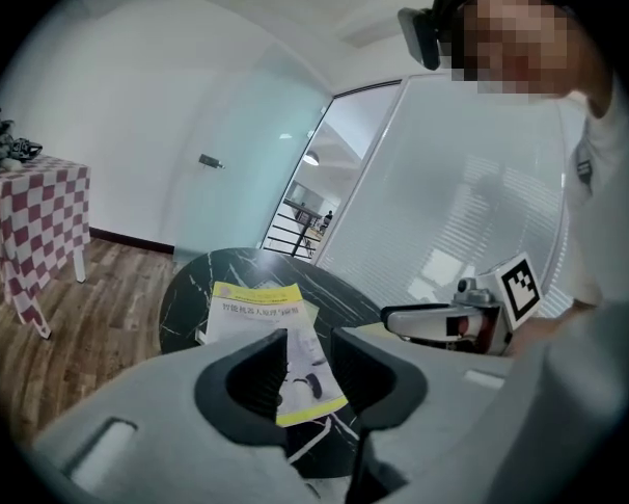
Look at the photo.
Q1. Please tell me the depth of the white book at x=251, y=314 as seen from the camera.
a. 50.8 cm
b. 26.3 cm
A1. b

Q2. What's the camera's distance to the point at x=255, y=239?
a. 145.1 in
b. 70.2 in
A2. b

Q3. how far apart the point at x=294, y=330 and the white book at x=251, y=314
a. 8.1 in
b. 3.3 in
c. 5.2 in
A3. b

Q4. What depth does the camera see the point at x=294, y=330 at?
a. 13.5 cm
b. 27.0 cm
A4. b

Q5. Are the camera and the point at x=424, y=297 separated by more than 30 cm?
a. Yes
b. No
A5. a

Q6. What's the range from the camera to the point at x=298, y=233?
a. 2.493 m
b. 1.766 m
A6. a

